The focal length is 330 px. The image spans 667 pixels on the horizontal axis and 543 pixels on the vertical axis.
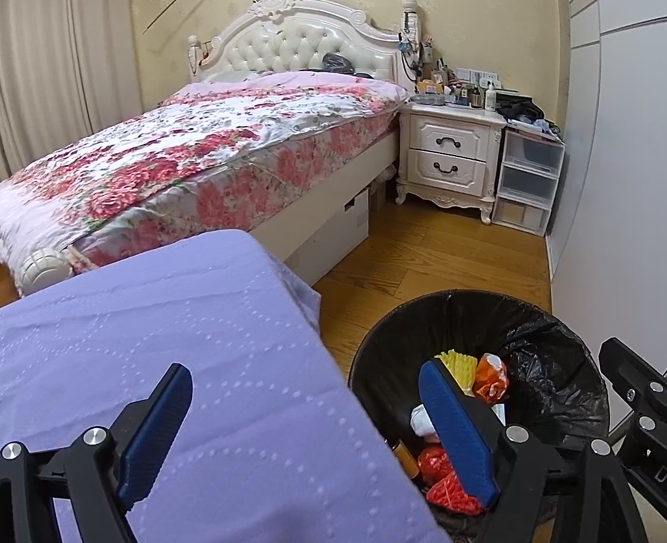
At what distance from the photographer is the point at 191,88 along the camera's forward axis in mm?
1976

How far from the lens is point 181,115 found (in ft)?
4.275

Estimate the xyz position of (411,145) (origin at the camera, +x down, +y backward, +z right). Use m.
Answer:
(-0.642, -1.580, 0.407)

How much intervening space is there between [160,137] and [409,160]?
3.998 ft

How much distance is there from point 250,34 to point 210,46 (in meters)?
0.502

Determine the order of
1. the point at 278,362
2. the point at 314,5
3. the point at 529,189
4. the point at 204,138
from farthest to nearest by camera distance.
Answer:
the point at 314,5 → the point at 529,189 → the point at 204,138 → the point at 278,362

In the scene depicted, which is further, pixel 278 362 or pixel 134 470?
pixel 278 362

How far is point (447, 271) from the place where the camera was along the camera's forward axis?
52.12 inches

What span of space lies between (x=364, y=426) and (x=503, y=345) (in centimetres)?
27.5

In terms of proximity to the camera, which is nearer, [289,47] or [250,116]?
[250,116]

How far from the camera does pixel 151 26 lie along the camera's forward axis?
6.901 ft

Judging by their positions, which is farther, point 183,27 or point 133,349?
point 183,27

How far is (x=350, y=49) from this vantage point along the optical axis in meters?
1.713

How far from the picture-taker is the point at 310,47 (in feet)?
5.883

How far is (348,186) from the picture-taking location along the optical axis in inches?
49.78

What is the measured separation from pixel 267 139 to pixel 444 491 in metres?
0.819

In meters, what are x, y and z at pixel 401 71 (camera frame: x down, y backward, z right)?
(-1.187, -1.683, 0.425)

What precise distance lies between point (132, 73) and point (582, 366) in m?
3.466

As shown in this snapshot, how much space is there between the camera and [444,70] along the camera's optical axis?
1568 millimetres

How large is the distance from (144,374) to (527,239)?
1.763 meters

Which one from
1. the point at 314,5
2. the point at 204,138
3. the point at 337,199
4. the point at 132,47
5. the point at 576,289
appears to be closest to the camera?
the point at 204,138

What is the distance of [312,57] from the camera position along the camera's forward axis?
1.829 metres

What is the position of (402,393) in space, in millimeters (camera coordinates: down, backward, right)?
(131, -336, 77)
